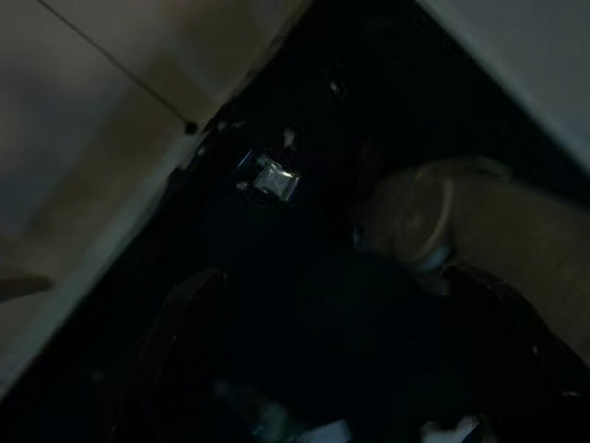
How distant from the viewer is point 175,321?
8.6cm

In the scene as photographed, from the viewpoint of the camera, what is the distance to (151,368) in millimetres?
74

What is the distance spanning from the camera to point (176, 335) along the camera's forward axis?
0.082 metres
